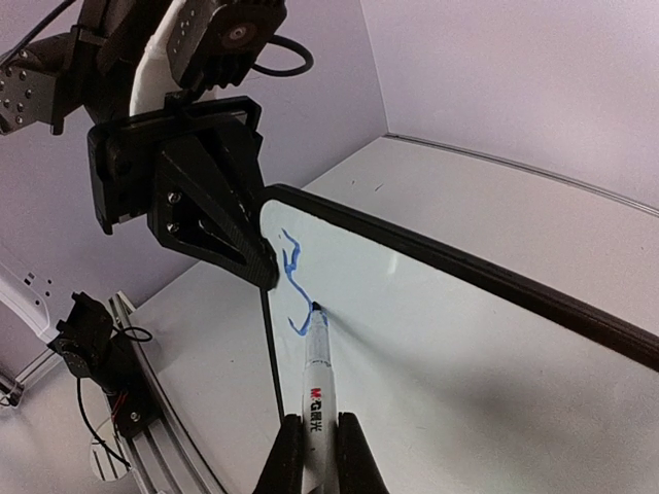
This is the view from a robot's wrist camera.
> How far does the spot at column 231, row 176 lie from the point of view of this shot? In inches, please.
6.5 in
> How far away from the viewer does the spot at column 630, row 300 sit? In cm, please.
33.8 cm
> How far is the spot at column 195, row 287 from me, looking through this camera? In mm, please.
591 mm
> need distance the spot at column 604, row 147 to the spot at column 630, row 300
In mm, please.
309 mm
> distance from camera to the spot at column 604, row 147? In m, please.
0.483 m
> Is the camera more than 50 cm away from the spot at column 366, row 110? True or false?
True
